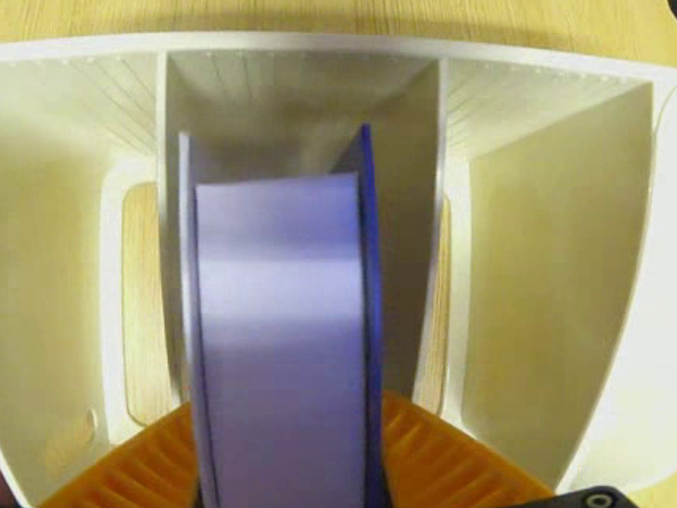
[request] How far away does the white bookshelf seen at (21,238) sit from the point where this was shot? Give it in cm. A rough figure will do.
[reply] Depth: 20 cm.
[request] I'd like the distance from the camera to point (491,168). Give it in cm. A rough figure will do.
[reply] Somewhere near 27 cm.
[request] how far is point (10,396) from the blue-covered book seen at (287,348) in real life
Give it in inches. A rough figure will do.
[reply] About 7 in apart.
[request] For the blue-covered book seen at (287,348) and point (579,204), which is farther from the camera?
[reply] Point (579,204).
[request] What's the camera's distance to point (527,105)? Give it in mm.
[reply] Maybe 176 mm.
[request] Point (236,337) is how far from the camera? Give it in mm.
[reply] The camera is 96 mm from point (236,337).
